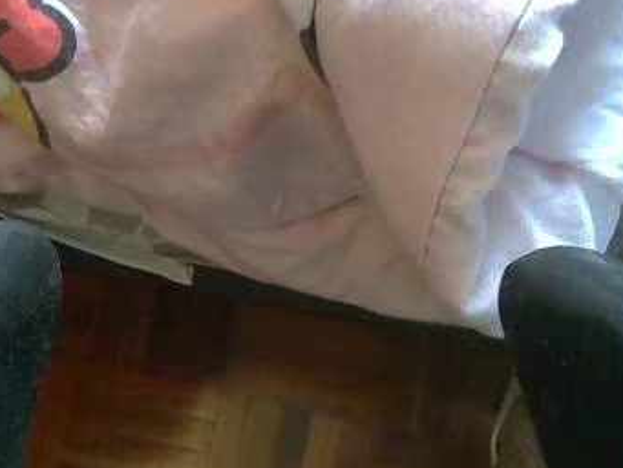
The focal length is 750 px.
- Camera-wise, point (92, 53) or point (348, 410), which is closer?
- Point (92, 53).
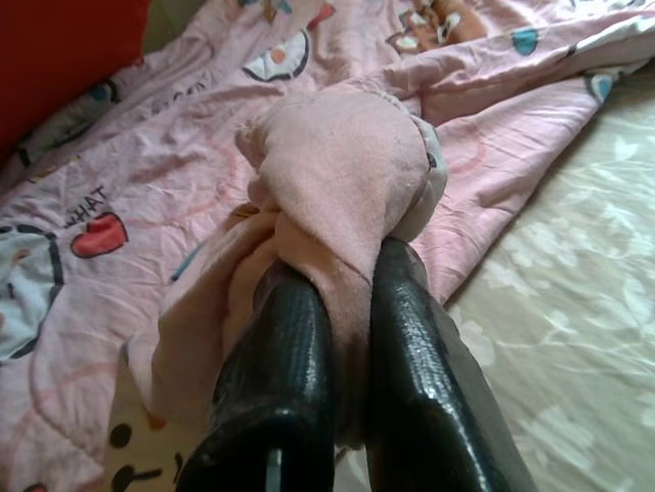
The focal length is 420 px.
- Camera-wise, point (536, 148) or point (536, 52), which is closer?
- Point (536, 148).
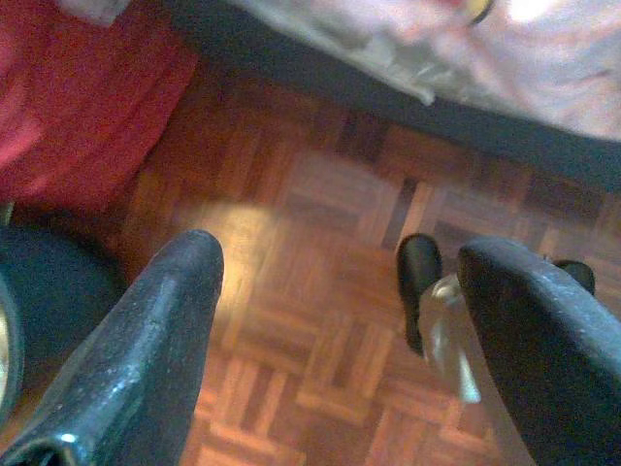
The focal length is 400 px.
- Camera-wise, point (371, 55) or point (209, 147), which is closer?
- Point (371, 55).
